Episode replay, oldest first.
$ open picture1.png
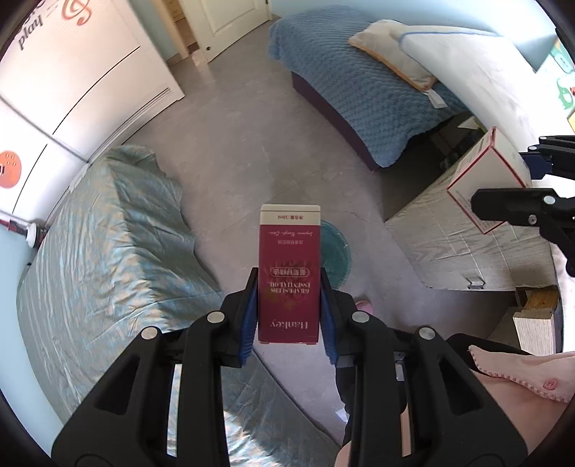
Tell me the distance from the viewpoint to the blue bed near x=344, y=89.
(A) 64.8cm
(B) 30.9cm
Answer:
(A)
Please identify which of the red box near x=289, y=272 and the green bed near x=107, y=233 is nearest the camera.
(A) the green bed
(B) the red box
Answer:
(B)
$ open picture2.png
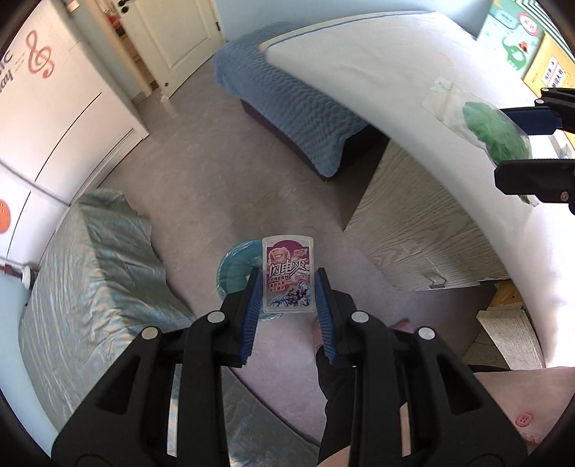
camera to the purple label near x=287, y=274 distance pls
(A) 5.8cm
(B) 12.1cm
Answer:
(B)
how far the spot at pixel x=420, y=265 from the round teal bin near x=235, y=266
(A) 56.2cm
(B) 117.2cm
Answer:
(A)
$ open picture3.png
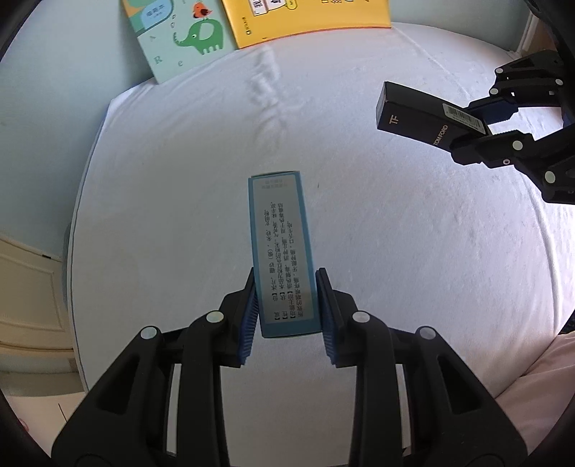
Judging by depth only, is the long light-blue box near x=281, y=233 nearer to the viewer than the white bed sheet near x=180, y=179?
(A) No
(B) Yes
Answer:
(B)
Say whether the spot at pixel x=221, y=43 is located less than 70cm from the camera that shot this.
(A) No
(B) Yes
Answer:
(B)
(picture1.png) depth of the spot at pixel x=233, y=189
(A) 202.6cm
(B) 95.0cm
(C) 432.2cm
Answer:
(B)
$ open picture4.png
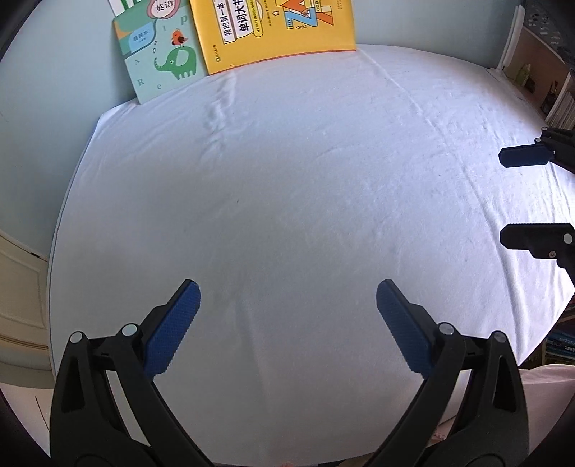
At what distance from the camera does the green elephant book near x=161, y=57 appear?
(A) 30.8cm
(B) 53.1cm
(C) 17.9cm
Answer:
(A)
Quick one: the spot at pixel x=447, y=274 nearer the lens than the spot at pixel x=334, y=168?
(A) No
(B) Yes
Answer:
(B)
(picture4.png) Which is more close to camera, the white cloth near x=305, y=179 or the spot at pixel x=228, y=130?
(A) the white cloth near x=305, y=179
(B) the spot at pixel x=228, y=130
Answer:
(A)
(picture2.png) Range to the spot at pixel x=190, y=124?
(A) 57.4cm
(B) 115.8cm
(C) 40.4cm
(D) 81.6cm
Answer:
(B)
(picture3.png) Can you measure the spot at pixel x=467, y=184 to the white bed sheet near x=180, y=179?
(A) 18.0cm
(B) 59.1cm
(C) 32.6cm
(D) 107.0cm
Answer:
(C)
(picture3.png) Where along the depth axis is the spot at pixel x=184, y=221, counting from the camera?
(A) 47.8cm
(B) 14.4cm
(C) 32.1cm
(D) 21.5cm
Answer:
(D)
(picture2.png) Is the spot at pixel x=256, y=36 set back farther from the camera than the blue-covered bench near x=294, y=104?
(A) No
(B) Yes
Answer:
(B)
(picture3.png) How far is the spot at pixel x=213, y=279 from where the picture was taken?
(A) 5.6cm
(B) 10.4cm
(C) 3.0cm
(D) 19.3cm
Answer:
(D)
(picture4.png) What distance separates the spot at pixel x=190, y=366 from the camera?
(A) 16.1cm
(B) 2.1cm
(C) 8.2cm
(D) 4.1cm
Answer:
(A)
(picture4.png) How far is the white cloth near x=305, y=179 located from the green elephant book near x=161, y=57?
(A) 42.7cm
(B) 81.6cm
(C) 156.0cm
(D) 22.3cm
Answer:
(A)
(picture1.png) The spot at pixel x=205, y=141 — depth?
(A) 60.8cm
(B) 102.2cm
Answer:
(B)
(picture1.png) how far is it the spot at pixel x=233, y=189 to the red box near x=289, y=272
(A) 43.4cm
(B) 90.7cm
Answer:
(B)
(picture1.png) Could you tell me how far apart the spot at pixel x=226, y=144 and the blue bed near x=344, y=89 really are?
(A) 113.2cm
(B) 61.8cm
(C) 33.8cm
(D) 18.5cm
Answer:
(B)
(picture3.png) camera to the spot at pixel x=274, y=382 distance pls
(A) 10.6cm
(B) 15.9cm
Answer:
(B)
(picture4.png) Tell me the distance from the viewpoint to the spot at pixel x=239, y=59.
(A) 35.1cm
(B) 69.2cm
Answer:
(A)
